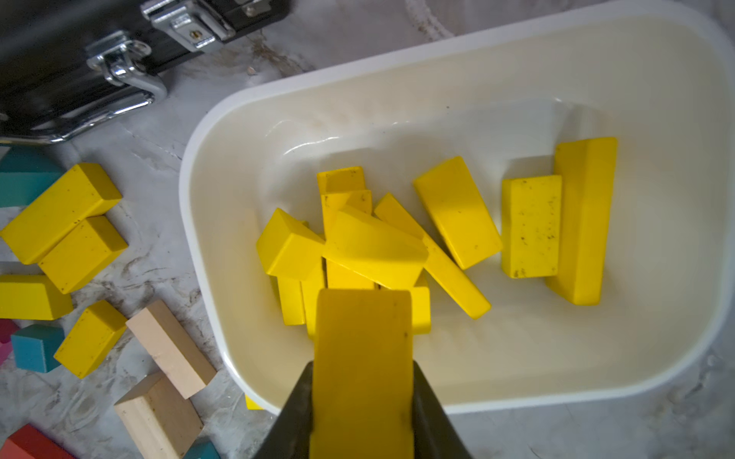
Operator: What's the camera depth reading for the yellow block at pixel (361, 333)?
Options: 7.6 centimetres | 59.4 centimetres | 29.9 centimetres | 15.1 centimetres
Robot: 7.6 centimetres
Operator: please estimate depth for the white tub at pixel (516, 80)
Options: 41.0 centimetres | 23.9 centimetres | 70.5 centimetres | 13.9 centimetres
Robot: 13.9 centimetres
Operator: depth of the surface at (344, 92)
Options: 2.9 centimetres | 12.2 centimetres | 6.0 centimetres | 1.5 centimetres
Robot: 12.2 centimetres
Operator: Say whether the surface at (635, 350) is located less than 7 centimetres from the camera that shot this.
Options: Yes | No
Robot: No
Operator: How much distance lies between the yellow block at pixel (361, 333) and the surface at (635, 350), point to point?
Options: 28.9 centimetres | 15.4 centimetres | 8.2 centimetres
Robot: 15.4 centimetres
